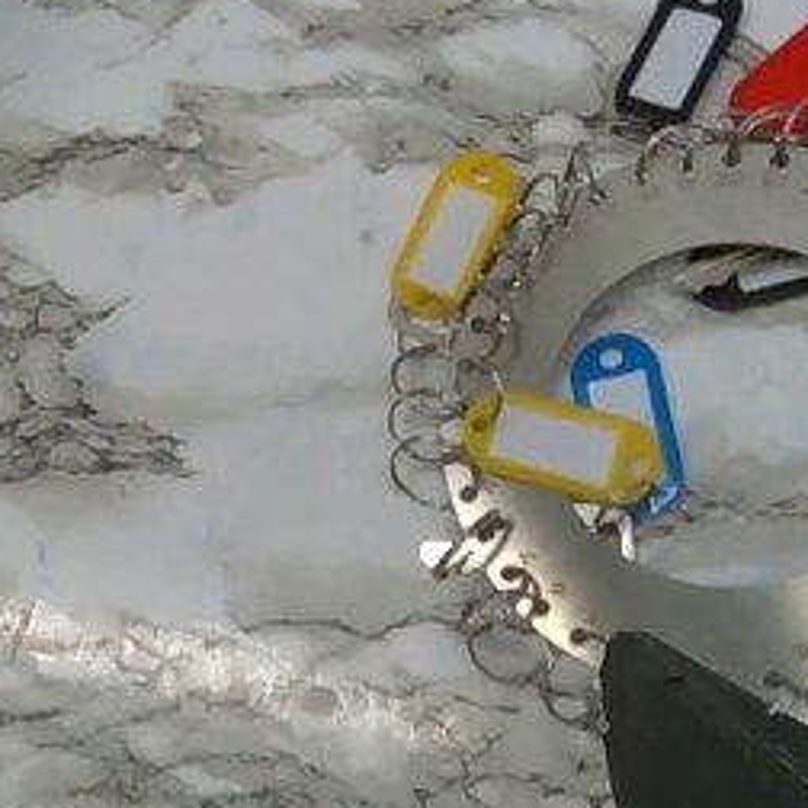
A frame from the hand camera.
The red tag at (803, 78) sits 323 mm from the camera.
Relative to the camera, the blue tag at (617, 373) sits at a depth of 320 mm.
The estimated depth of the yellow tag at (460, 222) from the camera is 340 mm.
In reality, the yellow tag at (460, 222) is 23 mm wide.
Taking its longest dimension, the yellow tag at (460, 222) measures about 49 mm.
